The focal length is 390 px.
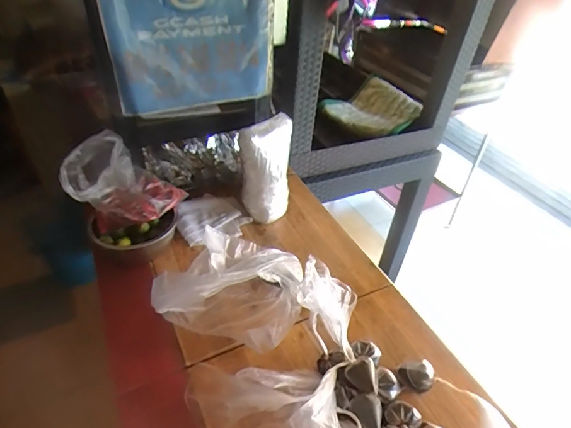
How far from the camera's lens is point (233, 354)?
2.029ft

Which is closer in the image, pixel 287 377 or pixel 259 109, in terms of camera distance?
pixel 287 377

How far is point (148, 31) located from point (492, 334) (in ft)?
6.785

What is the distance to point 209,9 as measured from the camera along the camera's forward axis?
1.991ft

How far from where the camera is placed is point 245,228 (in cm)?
83.0

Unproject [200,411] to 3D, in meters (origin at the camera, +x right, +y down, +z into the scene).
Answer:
(-0.119, 0.276, 0.541)

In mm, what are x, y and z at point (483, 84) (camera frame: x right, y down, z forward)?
(756, -497, 1480)

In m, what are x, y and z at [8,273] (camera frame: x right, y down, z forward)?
(-1.083, 0.233, 1.517)

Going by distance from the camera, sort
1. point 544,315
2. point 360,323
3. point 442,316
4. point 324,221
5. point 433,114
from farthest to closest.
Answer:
point 442,316, point 544,315, point 433,114, point 324,221, point 360,323

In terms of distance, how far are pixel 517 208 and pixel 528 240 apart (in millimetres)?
168

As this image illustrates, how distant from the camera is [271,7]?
2.144ft

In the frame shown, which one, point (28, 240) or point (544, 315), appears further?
point (544, 315)

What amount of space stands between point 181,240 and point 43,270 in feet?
3.259

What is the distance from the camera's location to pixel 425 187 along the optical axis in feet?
4.471

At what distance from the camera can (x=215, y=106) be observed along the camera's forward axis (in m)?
0.720

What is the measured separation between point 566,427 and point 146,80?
219.7 cm

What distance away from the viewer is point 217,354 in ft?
2.012

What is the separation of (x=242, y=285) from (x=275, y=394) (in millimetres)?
225

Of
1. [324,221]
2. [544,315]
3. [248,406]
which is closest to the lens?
[248,406]

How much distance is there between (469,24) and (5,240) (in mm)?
1674

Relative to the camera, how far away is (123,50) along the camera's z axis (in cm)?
56.8

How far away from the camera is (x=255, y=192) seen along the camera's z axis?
79.9cm

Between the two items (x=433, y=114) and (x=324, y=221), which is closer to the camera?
(x=324, y=221)
